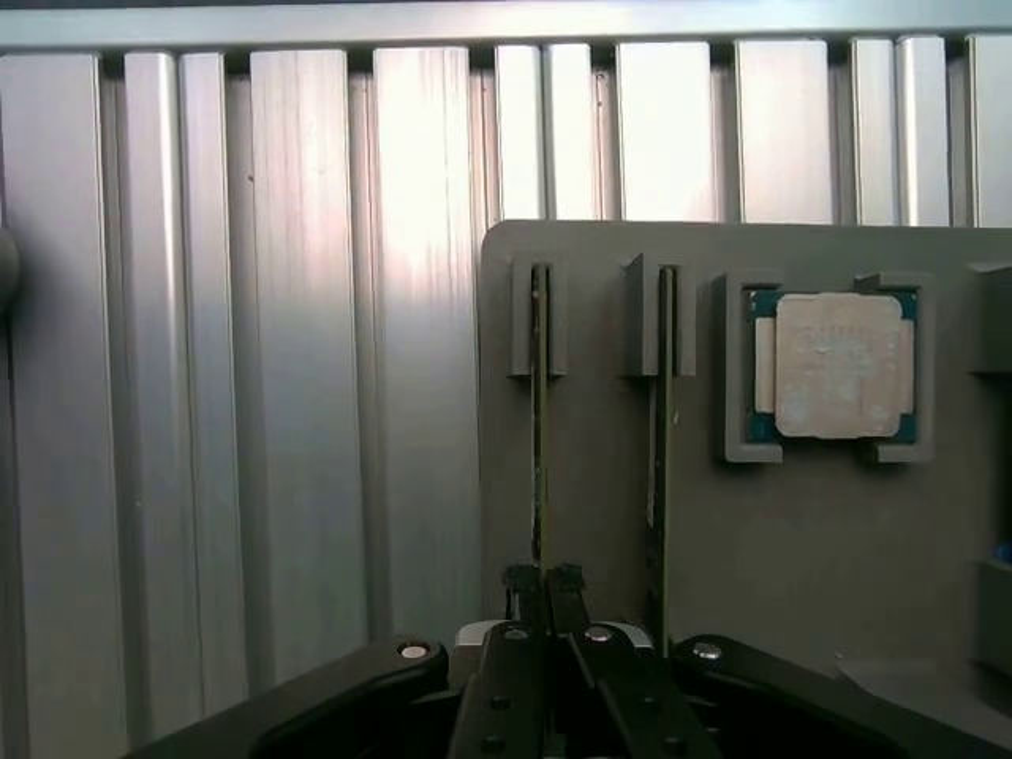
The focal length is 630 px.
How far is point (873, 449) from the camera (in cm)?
18.8
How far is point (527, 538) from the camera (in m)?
0.20
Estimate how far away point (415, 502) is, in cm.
20.0
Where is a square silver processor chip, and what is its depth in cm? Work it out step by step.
Location: (842, 340)
Edge pixels: (842, 294), (842, 438)
Apparent span = 438 - 294 = 144 px
Real span ~ 4.3 cm
Depth = focal length * real span / apparent span = 630 * 4.3 / 144 = 18.8 cm
